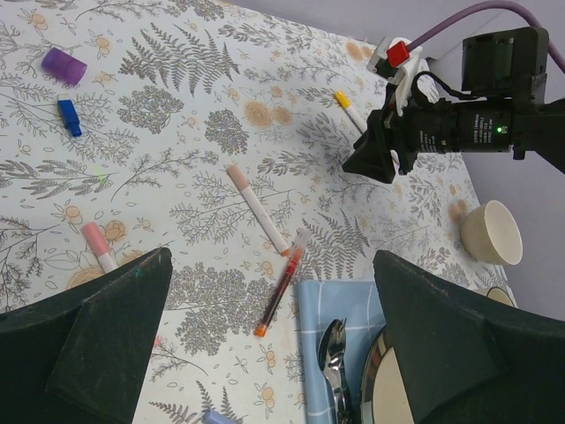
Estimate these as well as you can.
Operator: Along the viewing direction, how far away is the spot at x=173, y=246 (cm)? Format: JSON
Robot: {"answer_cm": 34.5}
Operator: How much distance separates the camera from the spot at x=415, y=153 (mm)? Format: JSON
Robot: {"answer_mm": 430}
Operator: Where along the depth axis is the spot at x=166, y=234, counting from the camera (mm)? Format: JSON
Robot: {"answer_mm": 344}
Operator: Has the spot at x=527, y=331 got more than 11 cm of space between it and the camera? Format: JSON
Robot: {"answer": false}
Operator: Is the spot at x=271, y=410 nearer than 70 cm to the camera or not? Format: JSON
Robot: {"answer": true}
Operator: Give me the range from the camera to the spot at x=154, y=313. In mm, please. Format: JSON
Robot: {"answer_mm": 130}
